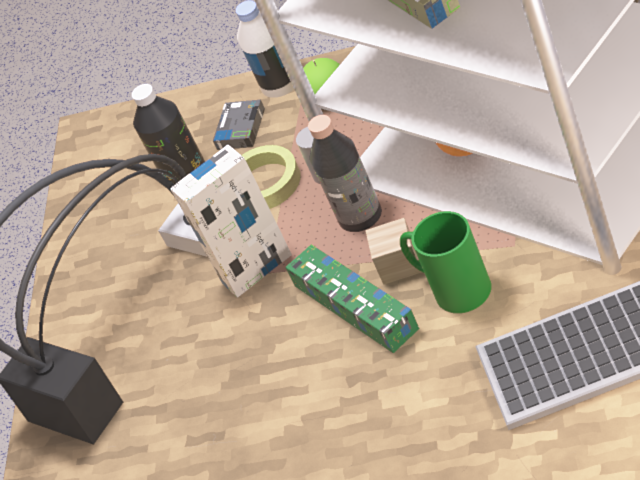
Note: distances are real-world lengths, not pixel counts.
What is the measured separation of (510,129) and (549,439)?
388 millimetres

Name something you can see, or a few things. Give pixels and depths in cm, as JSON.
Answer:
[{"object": "bottle", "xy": [164, 131], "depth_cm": 246.2}]

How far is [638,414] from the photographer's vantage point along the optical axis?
2031 mm

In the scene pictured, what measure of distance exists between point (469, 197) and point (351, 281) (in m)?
0.207

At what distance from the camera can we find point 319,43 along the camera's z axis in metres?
3.647

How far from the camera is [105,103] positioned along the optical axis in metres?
3.738

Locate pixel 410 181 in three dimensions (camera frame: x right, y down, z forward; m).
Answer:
(0.121, -0.078, 2.390)

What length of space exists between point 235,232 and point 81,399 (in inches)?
11.42

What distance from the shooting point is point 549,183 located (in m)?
2.307

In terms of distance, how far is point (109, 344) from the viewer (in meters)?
2.373

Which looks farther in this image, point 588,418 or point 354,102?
point 354,102

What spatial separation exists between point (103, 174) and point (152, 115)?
0.192m

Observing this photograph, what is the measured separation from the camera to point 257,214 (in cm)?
230.4

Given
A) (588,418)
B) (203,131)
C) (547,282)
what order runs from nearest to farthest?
(588,418) < (547,282) < (203,131)

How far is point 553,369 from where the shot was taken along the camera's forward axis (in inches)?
82.31

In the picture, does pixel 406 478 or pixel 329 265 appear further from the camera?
pixel 329 265

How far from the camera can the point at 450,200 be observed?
2343mm

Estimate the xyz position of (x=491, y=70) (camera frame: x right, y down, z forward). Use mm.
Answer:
(196, -193, 2037)
